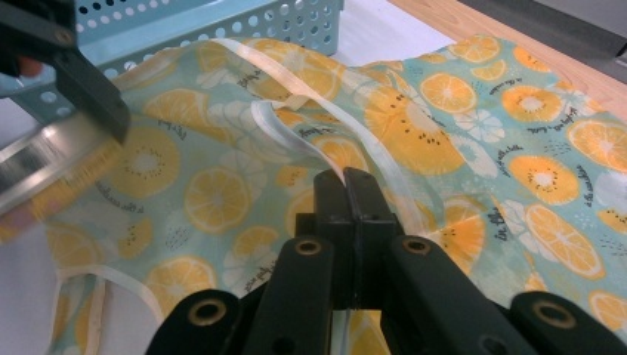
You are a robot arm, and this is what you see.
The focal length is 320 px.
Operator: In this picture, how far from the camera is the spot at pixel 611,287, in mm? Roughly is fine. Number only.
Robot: 195
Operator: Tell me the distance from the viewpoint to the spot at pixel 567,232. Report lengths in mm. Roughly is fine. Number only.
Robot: 215
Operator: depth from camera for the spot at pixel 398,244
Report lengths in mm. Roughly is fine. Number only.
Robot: 73
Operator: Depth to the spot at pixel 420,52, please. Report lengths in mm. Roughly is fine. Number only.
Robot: 342
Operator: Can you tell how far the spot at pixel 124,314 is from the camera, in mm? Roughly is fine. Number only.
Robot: 207
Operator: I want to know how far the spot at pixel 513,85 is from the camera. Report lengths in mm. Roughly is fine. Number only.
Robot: 293
